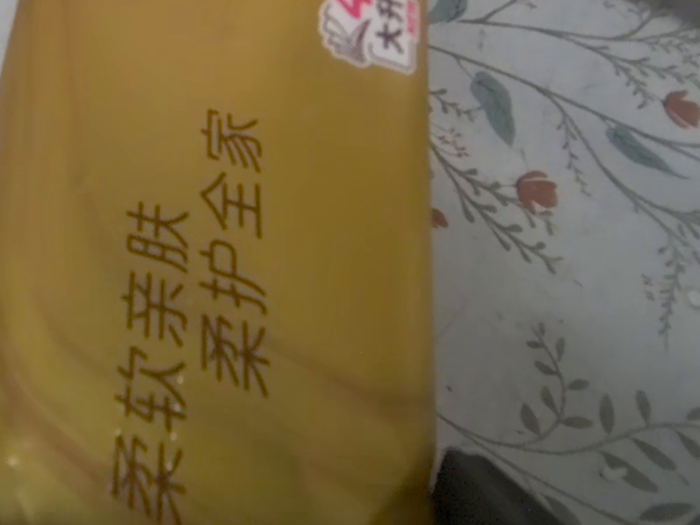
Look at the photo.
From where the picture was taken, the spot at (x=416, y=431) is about 102 mm away.
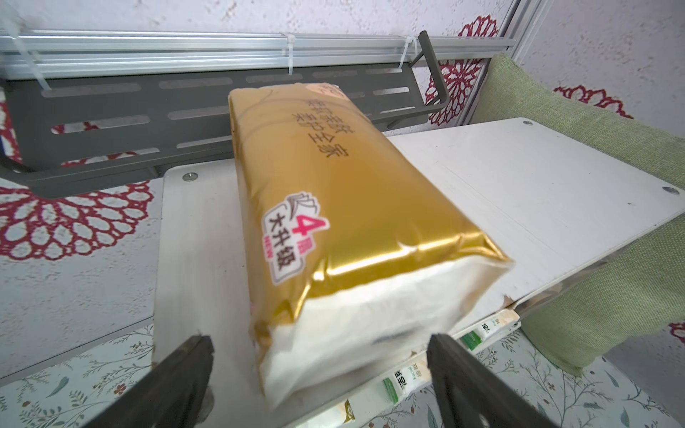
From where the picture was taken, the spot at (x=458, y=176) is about 216 mm away.
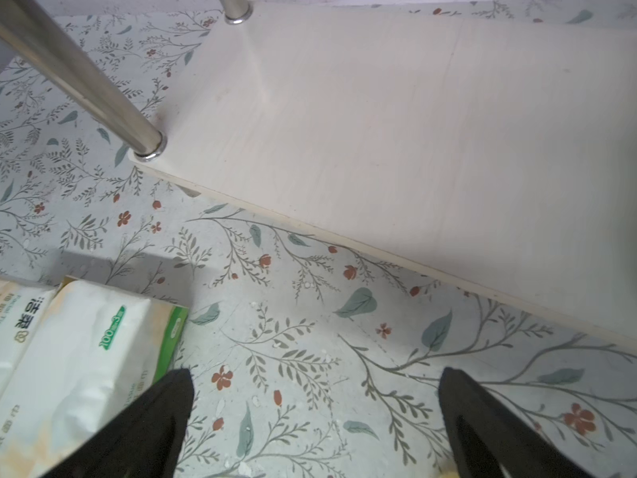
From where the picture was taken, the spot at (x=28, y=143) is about 368 mm away.
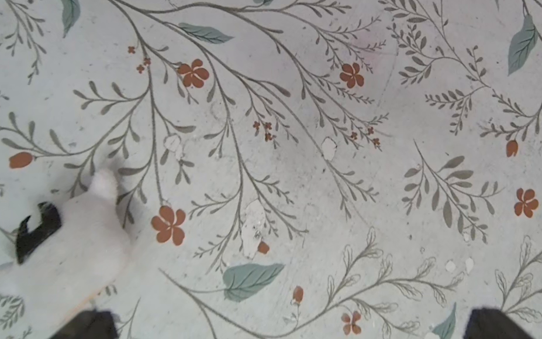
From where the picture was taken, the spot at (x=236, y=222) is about 214 mm away.
